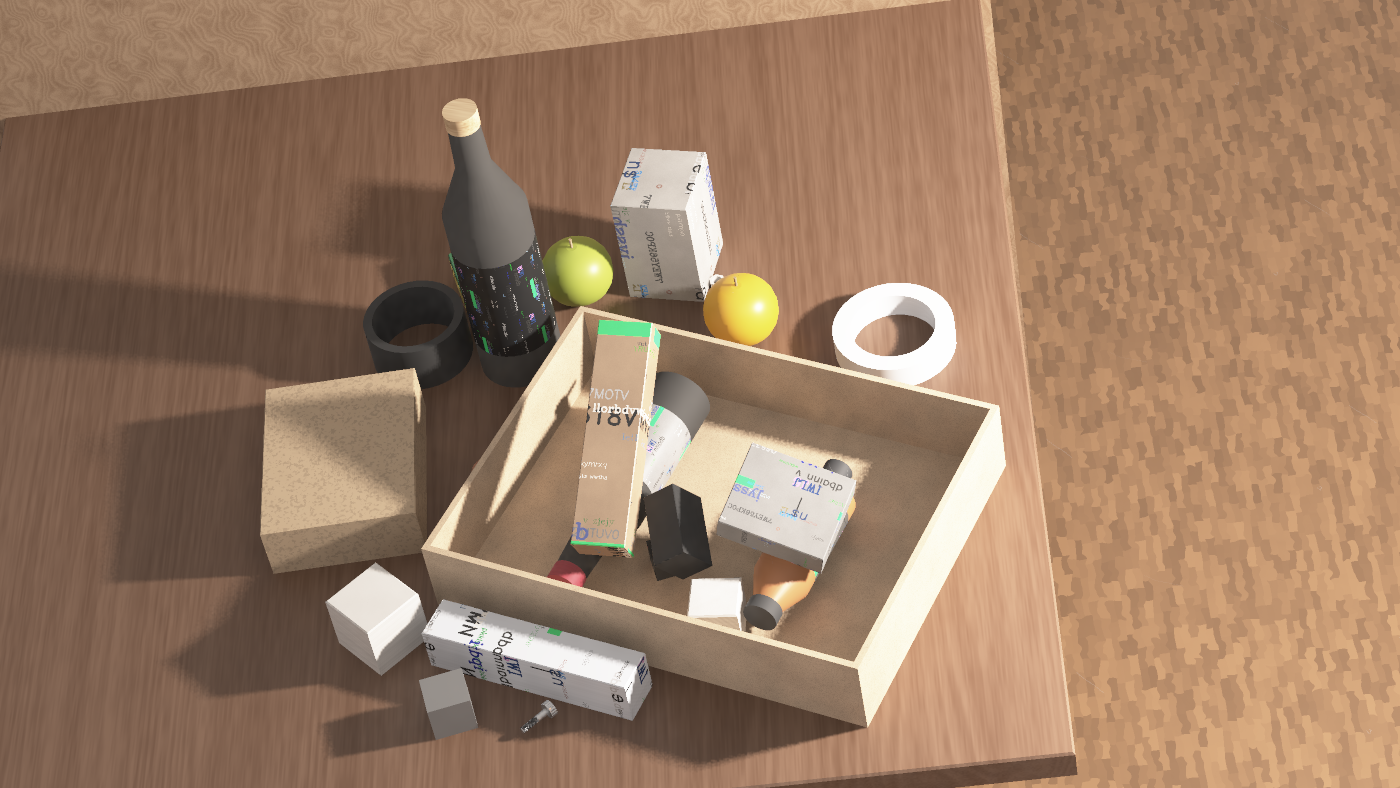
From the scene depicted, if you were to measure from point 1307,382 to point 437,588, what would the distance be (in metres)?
1.433

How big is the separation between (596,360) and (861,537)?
0.270 m

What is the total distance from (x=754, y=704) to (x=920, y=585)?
16.7cm

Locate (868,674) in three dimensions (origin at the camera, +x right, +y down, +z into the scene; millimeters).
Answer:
(135, 224, 2724)

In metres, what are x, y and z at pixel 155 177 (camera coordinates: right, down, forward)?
(-0.534, -0.212, 3.347)

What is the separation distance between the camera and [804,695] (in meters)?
2.758

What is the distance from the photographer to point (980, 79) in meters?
3.275

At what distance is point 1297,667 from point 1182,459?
13.04 inches

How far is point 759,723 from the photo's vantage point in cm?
276.9

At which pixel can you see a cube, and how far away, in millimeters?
(718,601), 2806 millimeters

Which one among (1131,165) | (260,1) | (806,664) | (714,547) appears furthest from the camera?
(1131,165)

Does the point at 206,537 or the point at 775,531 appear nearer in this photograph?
the point at 775,531

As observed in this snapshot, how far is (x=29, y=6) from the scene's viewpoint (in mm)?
3341

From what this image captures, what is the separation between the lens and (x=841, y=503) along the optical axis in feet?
9.231

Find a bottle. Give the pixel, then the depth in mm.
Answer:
(496, 256), 2958 mm

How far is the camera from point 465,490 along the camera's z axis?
289.2cm

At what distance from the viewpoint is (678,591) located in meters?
2.876

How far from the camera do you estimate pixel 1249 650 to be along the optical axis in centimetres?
370.3

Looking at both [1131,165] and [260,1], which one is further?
[1131,165]
